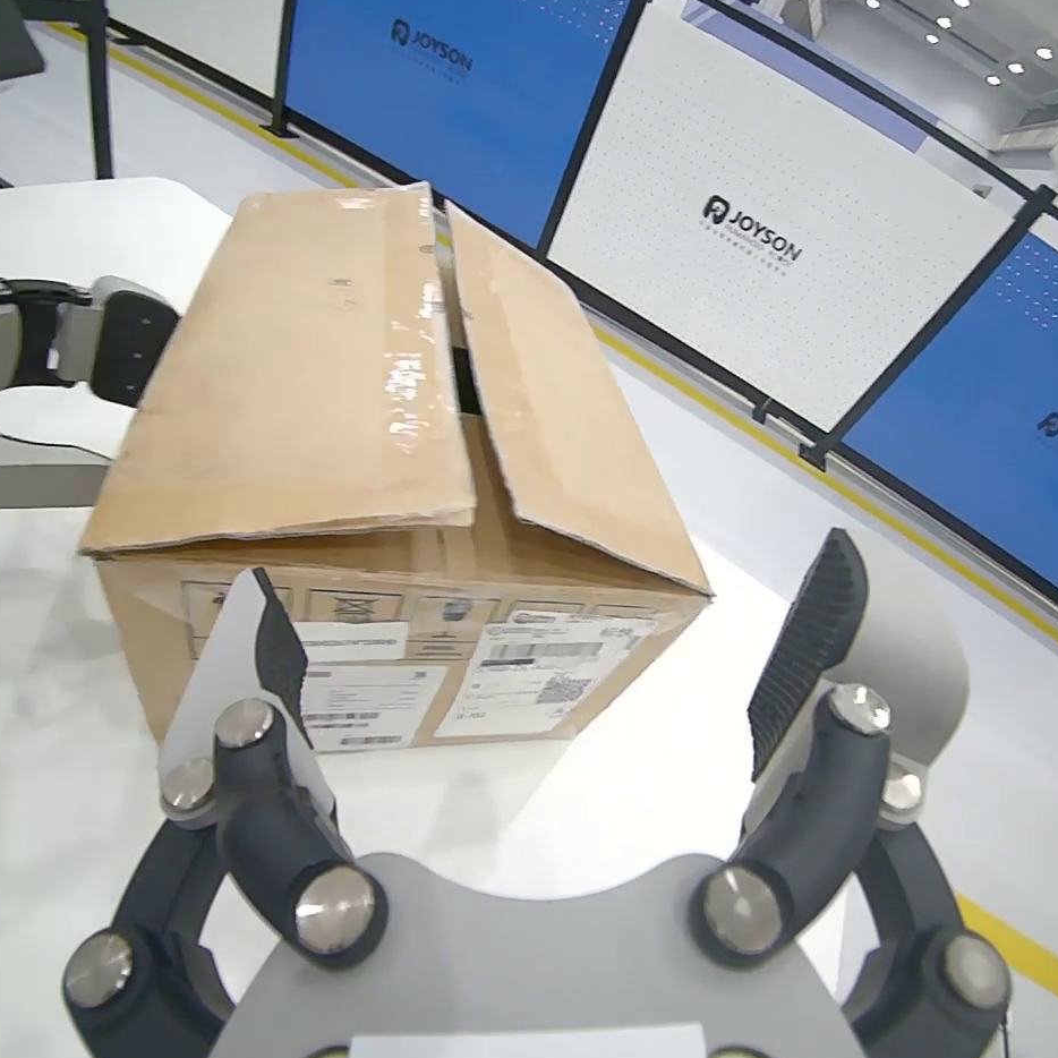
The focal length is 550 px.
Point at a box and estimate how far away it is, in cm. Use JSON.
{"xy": [472, 631], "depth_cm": 23.7}
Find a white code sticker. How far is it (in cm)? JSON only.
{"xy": [326, 639], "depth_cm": 21.8}
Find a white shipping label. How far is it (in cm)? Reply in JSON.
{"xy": [528, 676], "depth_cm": 28.0}
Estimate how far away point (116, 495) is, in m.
0.177
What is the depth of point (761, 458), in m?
2.090
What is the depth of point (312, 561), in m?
0.190
